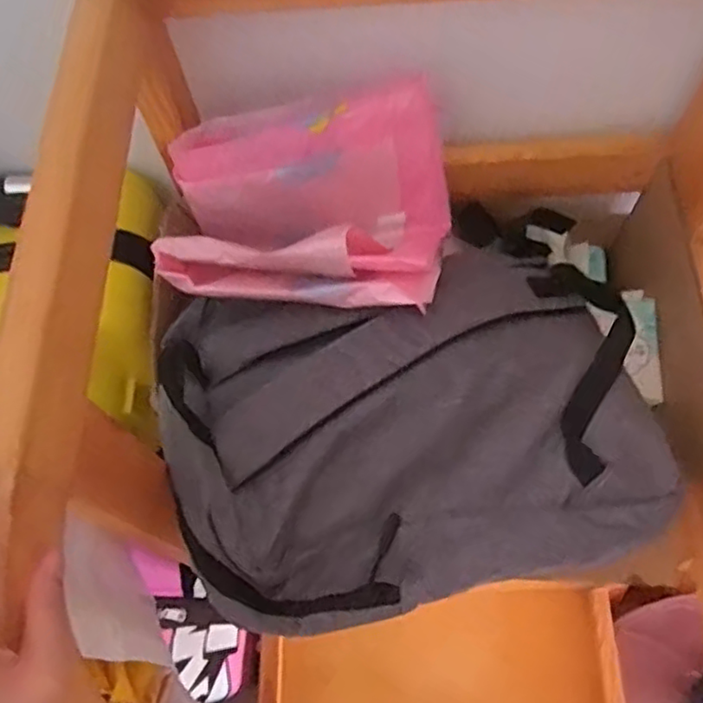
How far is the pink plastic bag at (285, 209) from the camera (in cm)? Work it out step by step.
Endpoints: (153, 244), (443, 244)
Actual size ≈ 27.7 cm
Apparent size = 443 - 153 = 290 px
Focal length ≈ 660 px
Distance from the camera = focal length * actual size / apparent size = 660 * 27.7 / 290 = 63.0 cm
